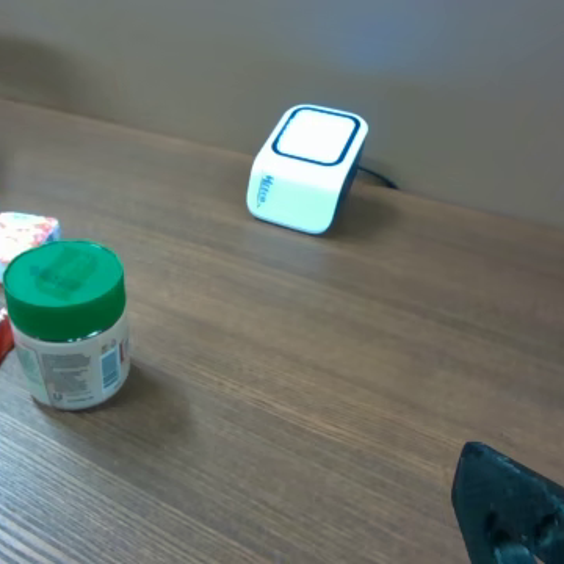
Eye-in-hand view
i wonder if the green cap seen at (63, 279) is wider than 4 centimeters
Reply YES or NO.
YES
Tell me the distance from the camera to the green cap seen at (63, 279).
roughly 27.4 centimeters
